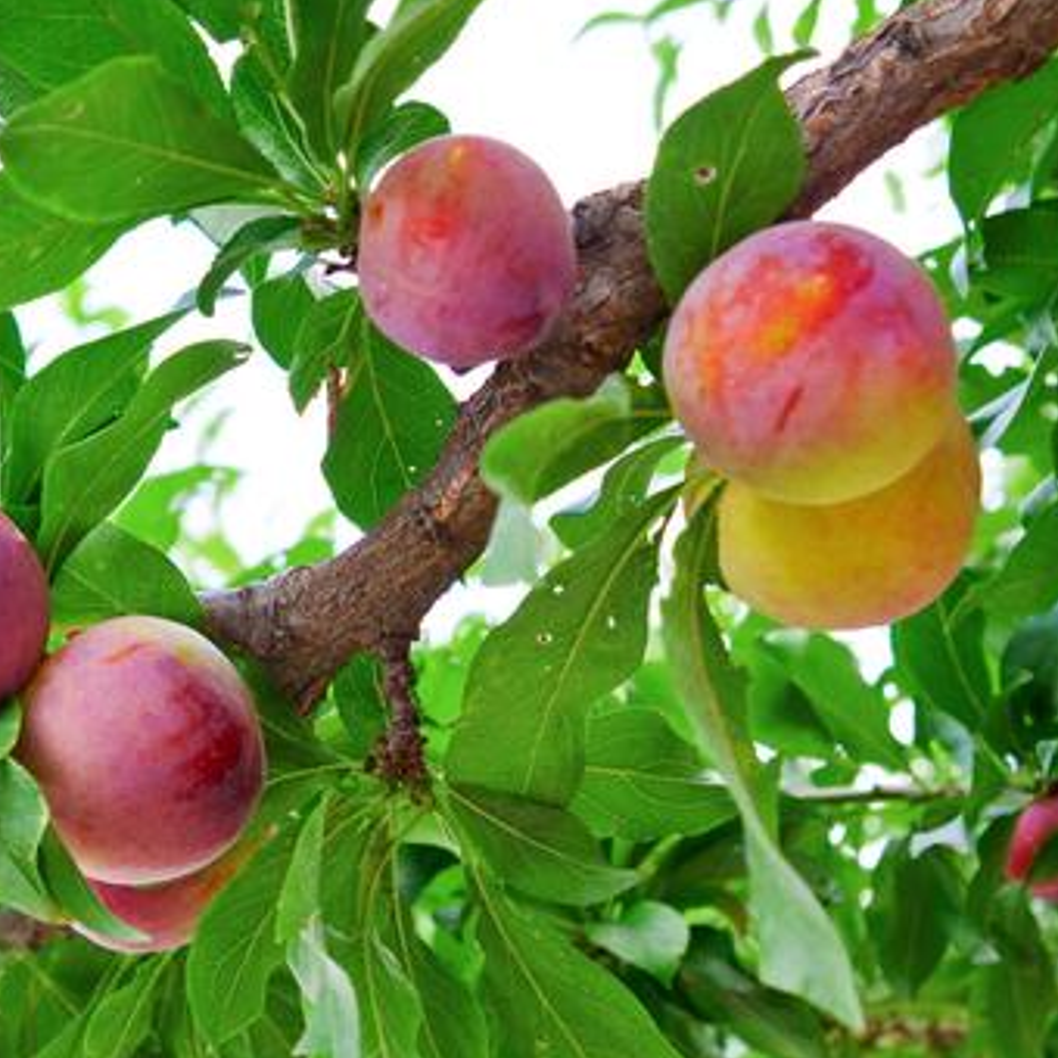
Looking at this picture, how long is the small twig at (399, 720)? Measure in mm. Just the number.
29
Judging by the image, how wide do you think the ripening plum at (813, 365) is? Measure in mm. Just the number.
48
From the camera, how far is the small twig at (399, 720)? Measure in mm. Just the number.
599
